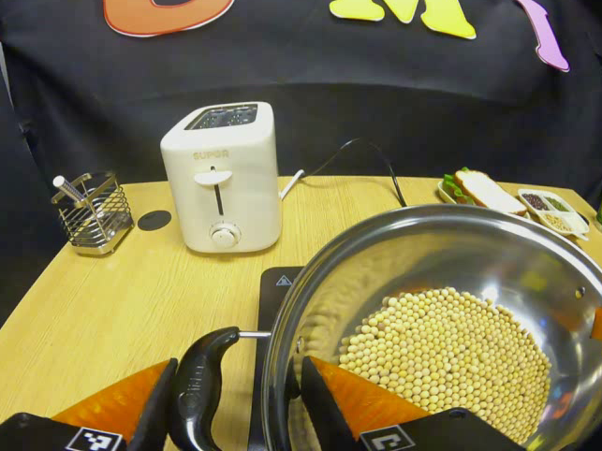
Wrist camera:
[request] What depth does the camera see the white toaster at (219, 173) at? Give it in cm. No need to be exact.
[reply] ~27 cm
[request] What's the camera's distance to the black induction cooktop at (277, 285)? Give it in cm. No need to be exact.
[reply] ~24 cm
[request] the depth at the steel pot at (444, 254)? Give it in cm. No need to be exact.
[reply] ~23 cm
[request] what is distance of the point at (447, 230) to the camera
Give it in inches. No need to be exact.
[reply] ~9 in
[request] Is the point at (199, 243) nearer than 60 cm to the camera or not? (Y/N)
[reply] Y
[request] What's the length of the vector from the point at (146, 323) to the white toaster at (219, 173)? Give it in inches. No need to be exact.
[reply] ~7 in
